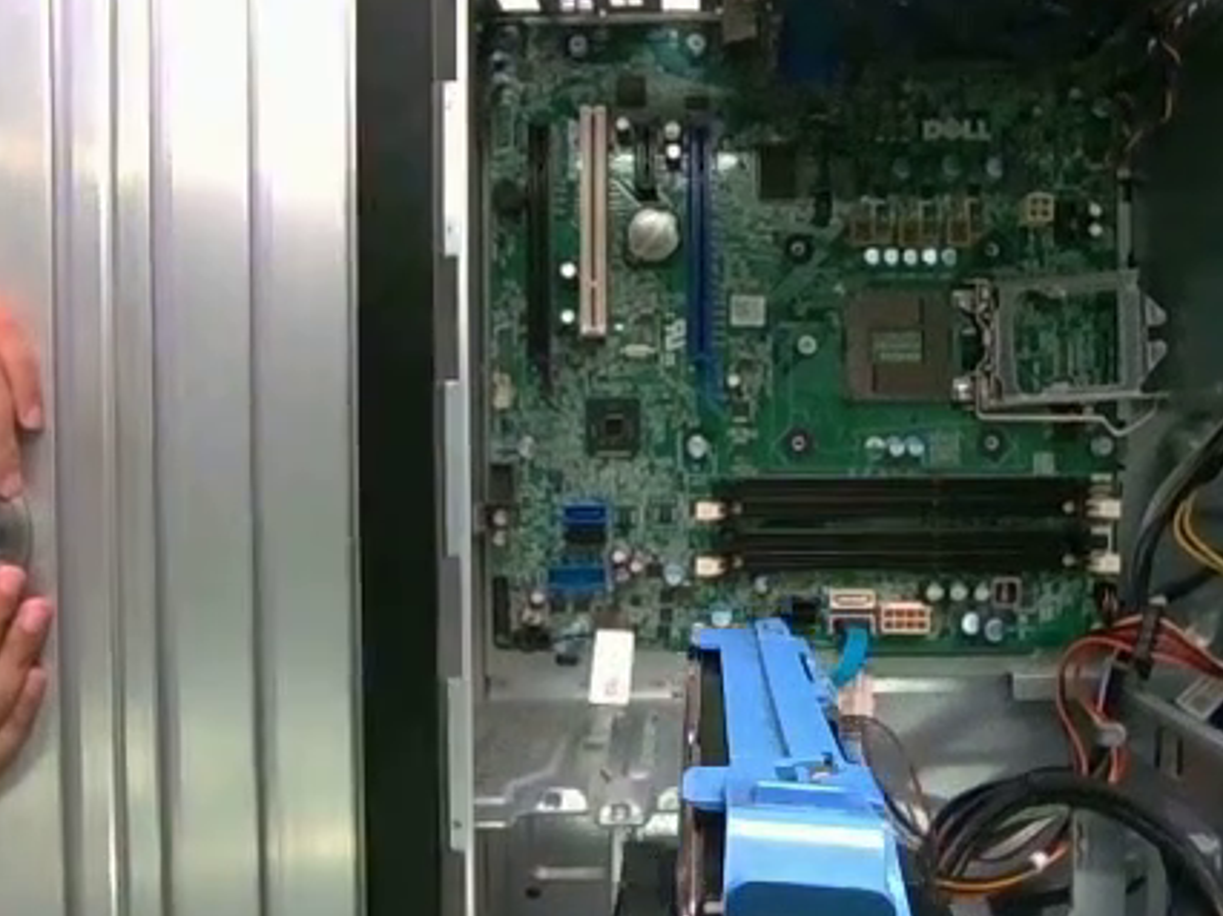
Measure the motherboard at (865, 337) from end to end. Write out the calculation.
Actual span ≈ 24.7 cm
Edge pixels: (486, 337), (1144, 337)
Span in pixels = 1144 − 486 = 658 px
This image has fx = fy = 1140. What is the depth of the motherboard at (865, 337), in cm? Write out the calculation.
Depth = focal length × actual span ÷ span in pixels = 1140 × 24.7 ÷ 658 = 42.8 cm
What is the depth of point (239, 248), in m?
0.46
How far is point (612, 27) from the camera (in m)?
0.44
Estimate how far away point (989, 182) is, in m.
0.44
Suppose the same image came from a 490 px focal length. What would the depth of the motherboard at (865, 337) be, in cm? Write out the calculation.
Depth = focal length × actual span ÷ span in pixels = 490 × 24.7 ÷ 658 = 18.4 cm
